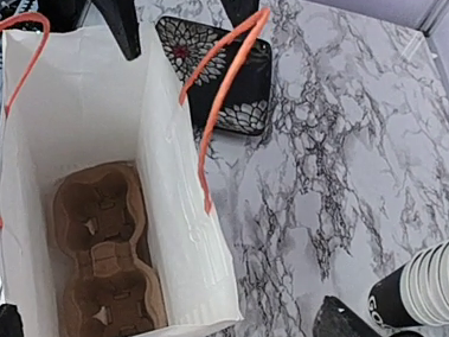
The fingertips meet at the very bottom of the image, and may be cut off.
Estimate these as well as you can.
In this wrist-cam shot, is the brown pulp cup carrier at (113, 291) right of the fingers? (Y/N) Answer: N
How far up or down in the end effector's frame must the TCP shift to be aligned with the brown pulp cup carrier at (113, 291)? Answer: 10.0 in down.
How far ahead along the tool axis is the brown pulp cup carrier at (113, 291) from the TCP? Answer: About 9.0 in.
